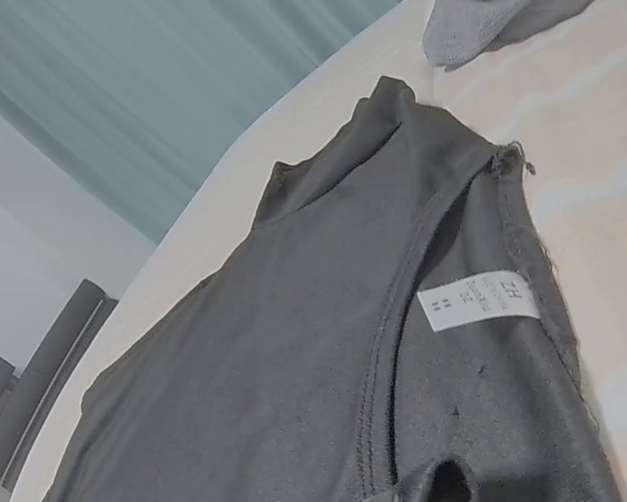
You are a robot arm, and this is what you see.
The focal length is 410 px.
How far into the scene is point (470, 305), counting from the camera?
10.9 centimetres
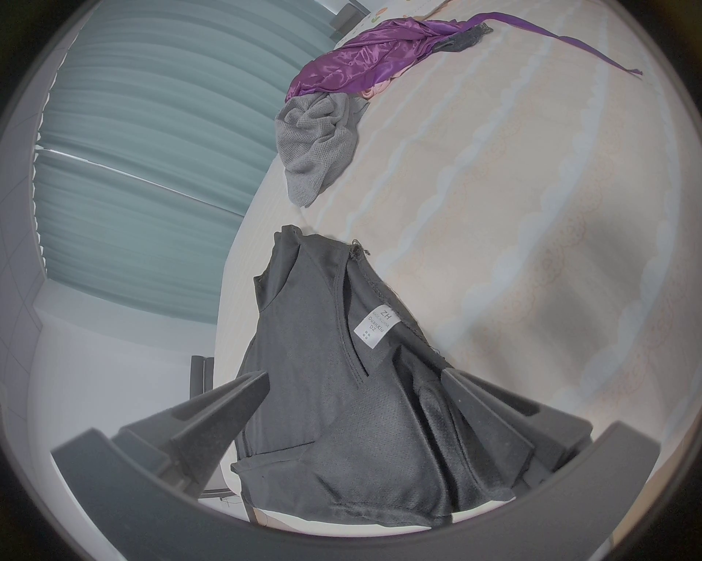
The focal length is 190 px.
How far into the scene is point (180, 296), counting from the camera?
180.0 centimetres
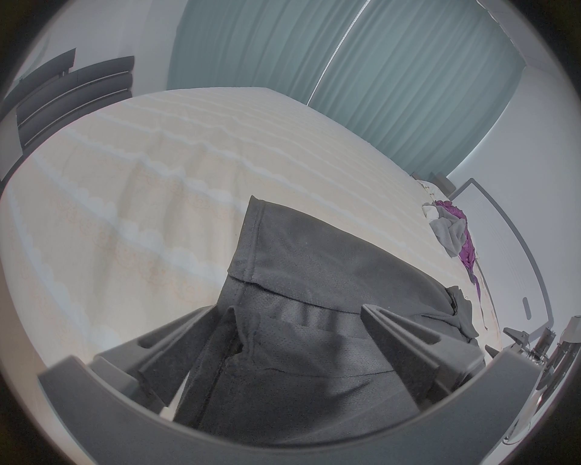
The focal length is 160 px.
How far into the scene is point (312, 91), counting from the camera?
111.3 centimetres
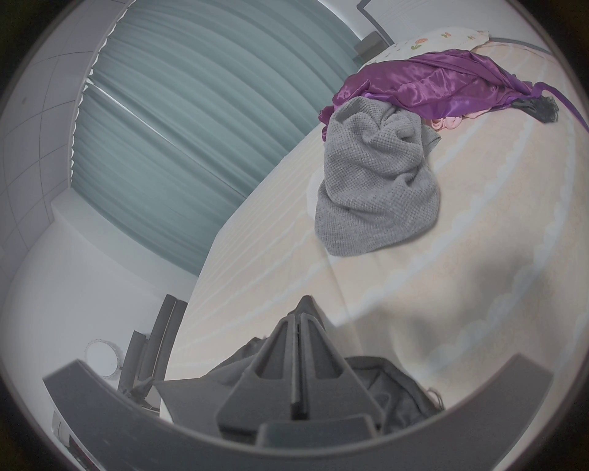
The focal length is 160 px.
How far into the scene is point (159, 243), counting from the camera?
171.0 centimetres
